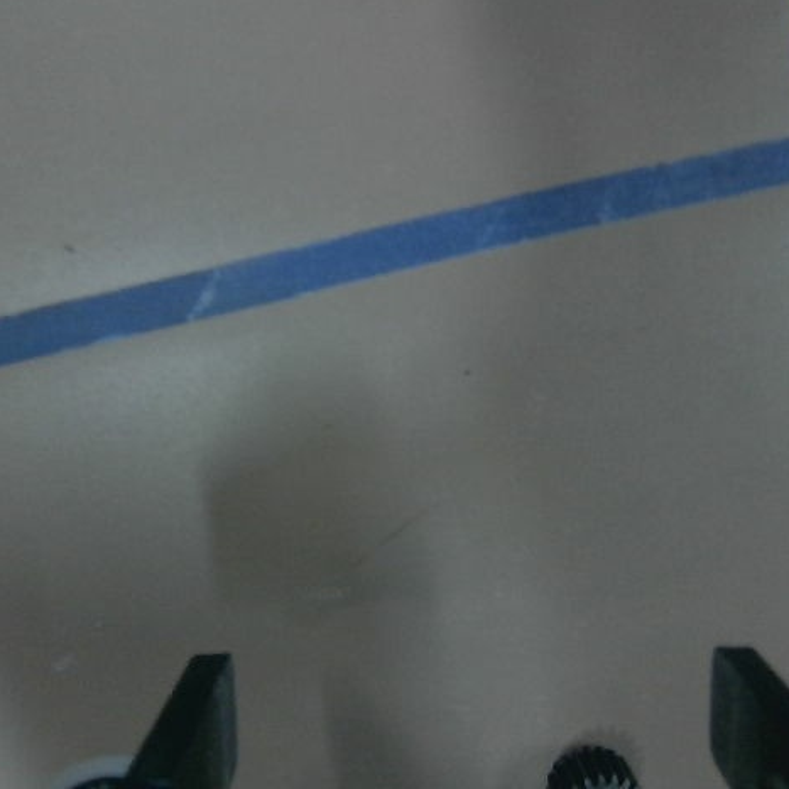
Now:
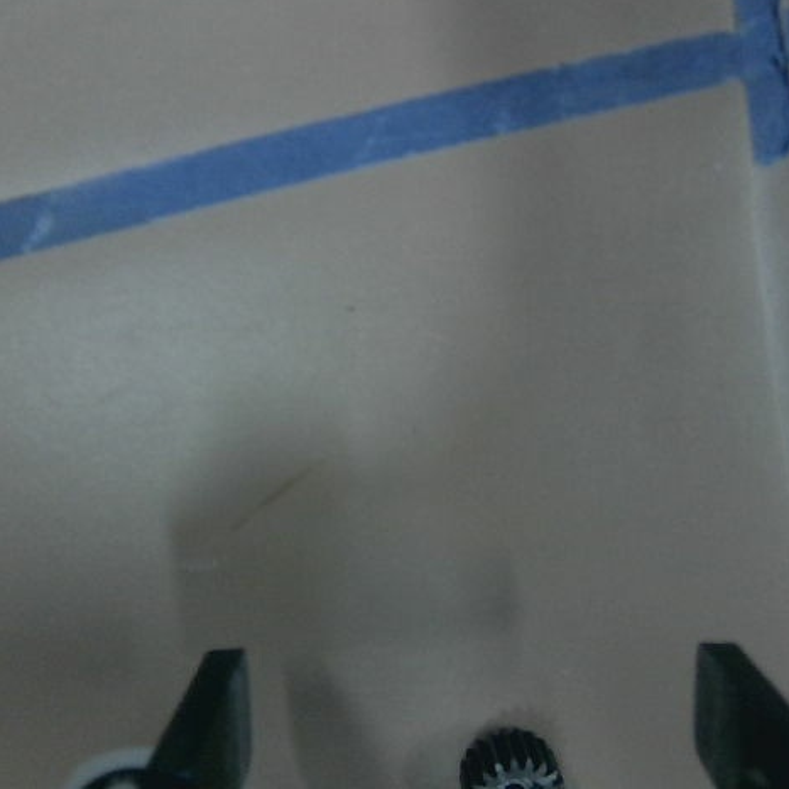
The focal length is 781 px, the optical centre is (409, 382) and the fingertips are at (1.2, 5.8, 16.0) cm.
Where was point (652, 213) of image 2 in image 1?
[734, 292]
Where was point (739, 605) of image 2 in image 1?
out of view
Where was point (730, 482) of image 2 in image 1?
out of view
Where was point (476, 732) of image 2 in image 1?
[562, 749]
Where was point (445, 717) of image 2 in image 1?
[535, 734]
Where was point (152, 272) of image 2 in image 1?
[299, 340]
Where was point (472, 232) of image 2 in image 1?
[576, 308]
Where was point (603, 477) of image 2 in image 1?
[684, 522]
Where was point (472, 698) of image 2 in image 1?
[560, 718]
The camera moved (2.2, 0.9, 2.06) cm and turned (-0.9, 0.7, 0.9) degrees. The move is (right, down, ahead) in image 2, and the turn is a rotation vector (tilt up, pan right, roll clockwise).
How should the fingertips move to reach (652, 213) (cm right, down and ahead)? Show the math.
Same point in image 1: (734, 292)
Lens distortion: small
Corrected for the turn = (734, 292) rotated by (0.9, -0.7, -0.9) degrees = (722, 275)
Disparity in x = 722 − 652 = 70 px
Pixels from centre = 722 − 409 = 313 px
Depth = (focal length × move right − pixels from centre × move ahead) / disparity = (781 × 2.2 − 313 × 2.06) / 70 = (1718.2 − 644.78) / 70 = 1073.42 / 70 = 15.3 cm
Right of the camera = (x − centre x) × depth / focal length = (652 − 409) × 15.3 / 781 = 4.8 cm
Down from the camera = (y − centre y) × depth / focal length = (213 − 382) × 15.3 / 781 = -3.3 cm
Offset = (right, down, depth) − fingertips = (4.8, -3.3, 15.3) − (1.2, 5.8, 16.0) = (3.6, -9.1, -0.7) cm
Between the fingers? no
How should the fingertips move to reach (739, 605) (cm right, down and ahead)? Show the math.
Same point in image 1: out of view, so can't triangulate
Estimated depth ≈ 17.1 cm
Right of the camera = (x − centre x) × depth / focal length = (739 − 409) × 17.1 / 781 = 7.2 cm
Down from the camera = (y − centre y) × depth / focal length = (605 − 382) × 17.1 / 781 = 4.9 cm
Offset = (right, down, depth) − fingertips = (7.2, 4.9, 17.1) − (1.2, 5.8, 16.0) = (6.0, -0.9, 1.1) cm
Between the fingers? no
